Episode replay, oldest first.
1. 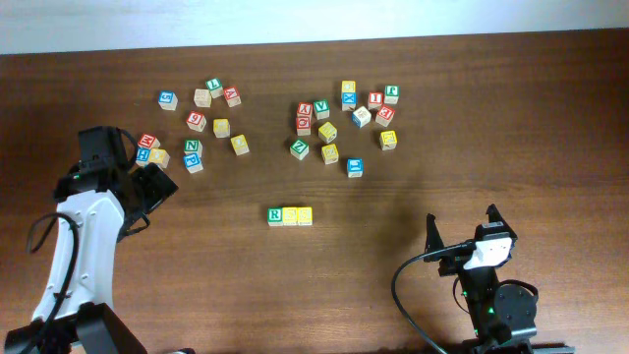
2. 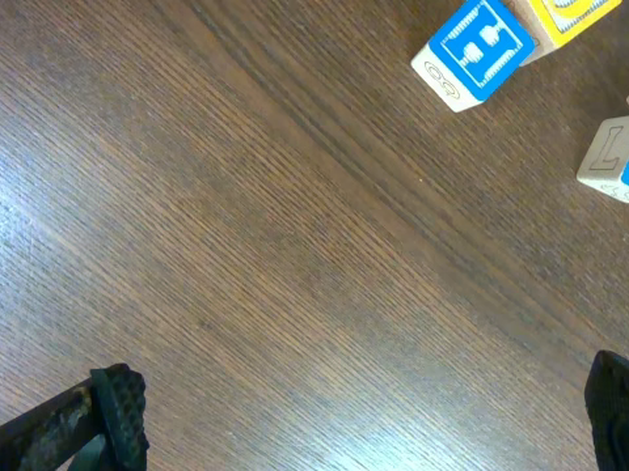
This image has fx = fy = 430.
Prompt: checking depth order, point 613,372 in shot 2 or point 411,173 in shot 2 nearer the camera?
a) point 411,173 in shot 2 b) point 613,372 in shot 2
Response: b

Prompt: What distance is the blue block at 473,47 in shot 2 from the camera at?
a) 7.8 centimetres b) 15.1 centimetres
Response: b

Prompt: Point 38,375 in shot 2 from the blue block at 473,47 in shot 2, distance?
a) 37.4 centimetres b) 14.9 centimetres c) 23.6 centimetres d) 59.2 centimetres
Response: c

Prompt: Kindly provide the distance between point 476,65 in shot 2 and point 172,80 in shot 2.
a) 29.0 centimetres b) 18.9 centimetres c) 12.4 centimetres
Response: c

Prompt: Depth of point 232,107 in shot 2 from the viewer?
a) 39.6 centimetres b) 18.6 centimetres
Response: b

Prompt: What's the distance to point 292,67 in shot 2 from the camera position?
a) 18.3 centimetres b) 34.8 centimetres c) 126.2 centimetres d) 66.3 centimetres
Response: a

